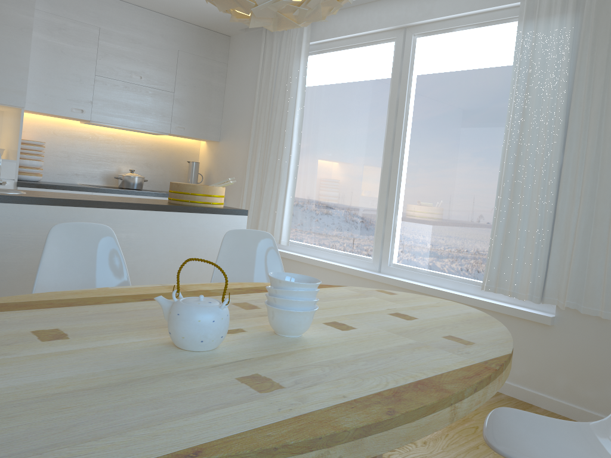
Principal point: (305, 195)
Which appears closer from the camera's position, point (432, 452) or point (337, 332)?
point (337, 332)

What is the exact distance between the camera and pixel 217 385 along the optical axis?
1049 millimetres

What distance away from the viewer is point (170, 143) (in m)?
5.80

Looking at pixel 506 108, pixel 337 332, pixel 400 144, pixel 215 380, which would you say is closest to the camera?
pixel 215 380

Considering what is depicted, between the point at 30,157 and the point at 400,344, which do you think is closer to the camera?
the point at 400,344

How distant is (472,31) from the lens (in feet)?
12.2

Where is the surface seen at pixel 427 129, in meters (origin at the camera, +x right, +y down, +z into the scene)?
(0.91, -0.49, 3.93)

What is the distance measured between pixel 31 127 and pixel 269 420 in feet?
15.5

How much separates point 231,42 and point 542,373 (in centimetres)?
436

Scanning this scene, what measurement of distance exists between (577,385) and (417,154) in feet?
6.03

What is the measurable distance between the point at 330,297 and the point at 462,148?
2.07 meters

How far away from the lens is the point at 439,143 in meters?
3.84

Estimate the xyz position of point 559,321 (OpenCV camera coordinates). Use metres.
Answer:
(1.47, 0.73, 3.07)

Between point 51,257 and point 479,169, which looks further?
point 479,169

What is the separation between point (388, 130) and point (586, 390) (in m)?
2.20

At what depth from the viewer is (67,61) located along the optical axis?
4.64m

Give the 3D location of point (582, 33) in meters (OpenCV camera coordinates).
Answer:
(1.58, -0.93, 3.01)

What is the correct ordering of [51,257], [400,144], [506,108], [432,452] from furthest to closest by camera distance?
[400,144], [506,108], [432,452], [51,257]

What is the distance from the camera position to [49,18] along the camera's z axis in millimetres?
4509

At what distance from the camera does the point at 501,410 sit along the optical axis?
1733 mm

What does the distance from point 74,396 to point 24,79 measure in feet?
13.1

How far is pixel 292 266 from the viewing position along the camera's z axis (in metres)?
4.77

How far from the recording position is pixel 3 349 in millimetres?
1125
